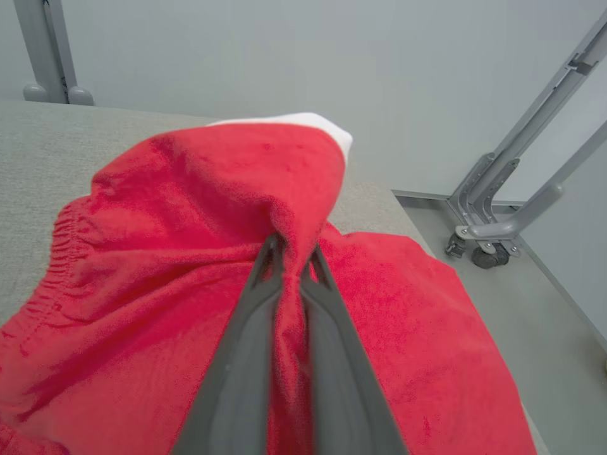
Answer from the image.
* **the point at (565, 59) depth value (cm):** 66.6
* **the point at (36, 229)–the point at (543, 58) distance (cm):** 90.1
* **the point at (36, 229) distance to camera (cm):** 18.0
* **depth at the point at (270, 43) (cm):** 53.8
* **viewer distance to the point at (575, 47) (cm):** 64.7
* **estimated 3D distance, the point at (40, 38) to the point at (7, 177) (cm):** 41.4
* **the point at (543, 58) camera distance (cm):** 65.1
